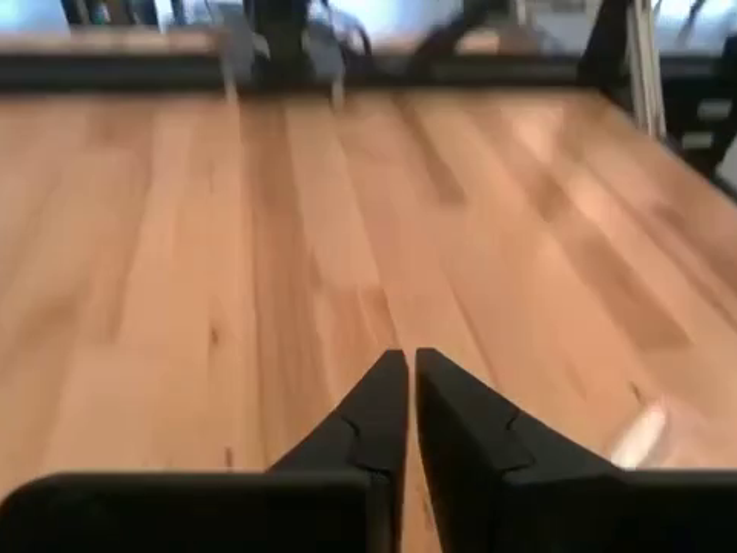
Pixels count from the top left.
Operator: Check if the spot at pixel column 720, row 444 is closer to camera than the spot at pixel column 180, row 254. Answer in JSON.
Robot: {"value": true}
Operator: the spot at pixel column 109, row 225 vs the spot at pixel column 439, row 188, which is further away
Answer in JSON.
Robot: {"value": "spot at pixel column 439, row 188"}
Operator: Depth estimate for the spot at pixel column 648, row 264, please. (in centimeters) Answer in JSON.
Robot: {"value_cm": 35}
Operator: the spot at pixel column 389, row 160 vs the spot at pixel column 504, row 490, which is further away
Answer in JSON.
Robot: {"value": "spot at pixel column 389, row 160"}
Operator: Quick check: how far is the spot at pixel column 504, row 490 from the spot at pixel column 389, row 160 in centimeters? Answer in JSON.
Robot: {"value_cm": 39}
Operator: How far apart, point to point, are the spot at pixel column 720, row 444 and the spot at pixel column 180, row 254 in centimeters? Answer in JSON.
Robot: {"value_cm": 32}
